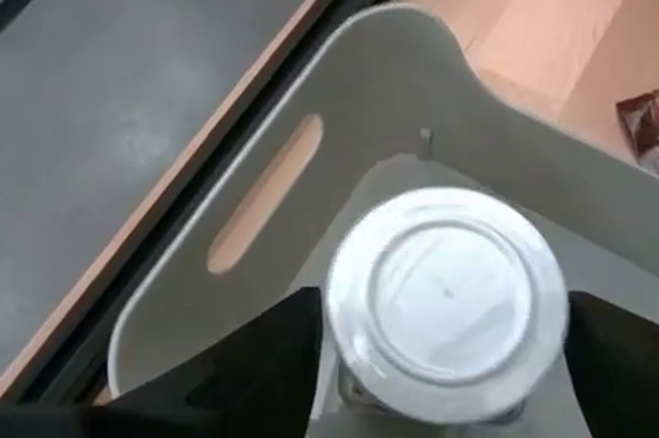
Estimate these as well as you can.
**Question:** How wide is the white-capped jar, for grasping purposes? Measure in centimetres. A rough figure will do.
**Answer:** Width-wise, the white-capped jar comes in at 4 cm.

